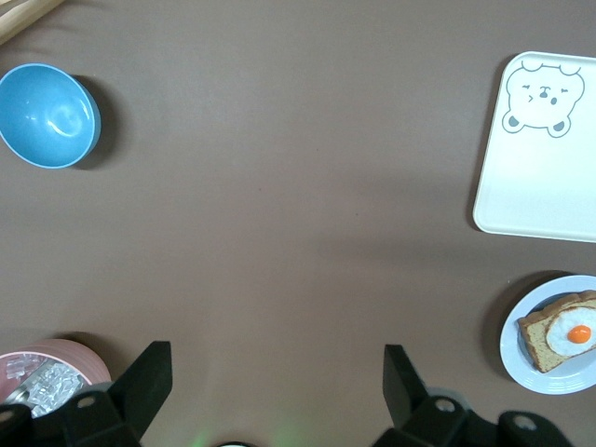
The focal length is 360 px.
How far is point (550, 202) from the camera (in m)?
0.565
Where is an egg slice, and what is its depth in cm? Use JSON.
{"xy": [572, 331], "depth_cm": 56.8}
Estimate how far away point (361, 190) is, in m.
0.561
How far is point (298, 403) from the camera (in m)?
0.654
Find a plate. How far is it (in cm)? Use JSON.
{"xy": [536, 191], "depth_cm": 56.1}
